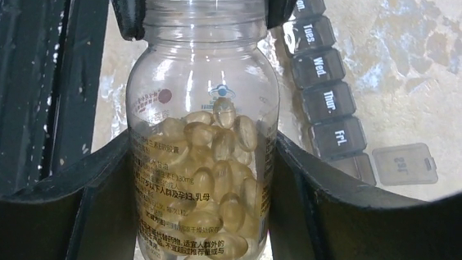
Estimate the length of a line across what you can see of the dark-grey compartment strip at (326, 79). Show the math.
Real span: about 3.8 cm
Edge pixels: (298, 87), (344, 75)
Span in the image = sqrt((344 - 298)^2 + (87 - 75)^2) = 48 px
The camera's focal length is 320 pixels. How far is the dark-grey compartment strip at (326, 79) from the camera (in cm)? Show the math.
Depth = focal length * real span / span in the image = 320 * 3.8 / 48 = 25.3 cm
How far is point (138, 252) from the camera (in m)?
0.263
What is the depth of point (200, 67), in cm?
9.1
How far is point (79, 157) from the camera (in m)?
0.281
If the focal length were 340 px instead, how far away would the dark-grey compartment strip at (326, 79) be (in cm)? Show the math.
Depth = focal length * real span / span in the image = 340 * 3.8 / 48 = 26.9 cm
